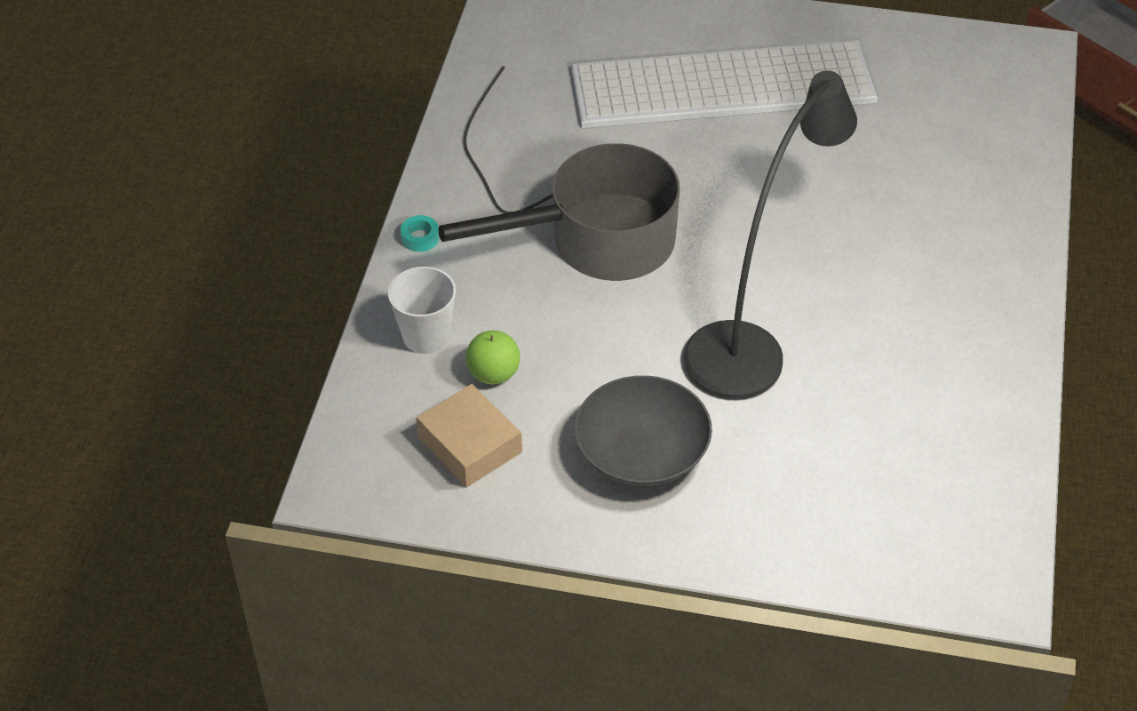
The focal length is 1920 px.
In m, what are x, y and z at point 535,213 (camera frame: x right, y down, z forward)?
(-0.044, -0.186, 2.513)

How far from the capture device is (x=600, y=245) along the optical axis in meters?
2.52

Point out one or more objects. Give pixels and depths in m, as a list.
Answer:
- box [469, 435]: 2.347 m

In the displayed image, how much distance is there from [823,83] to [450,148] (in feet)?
1.99

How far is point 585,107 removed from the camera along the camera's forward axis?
9.114 feet

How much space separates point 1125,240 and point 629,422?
1852mm

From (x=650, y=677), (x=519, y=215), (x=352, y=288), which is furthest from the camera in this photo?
(x=352, y=288)

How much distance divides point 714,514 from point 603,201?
0.55m

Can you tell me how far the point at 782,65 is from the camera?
283.0cm

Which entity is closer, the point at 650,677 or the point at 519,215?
the point at 650,677

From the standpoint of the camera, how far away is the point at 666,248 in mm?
2572

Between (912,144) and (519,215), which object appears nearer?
(519,215)

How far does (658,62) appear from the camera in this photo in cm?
283.6

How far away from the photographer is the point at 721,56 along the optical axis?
284.4 centimetres

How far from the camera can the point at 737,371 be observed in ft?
8.01

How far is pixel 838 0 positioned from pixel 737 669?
2.56 metres

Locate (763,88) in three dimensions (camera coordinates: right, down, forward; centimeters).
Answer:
(28.4, -38.9, 279.7)

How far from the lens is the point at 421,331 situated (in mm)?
2444
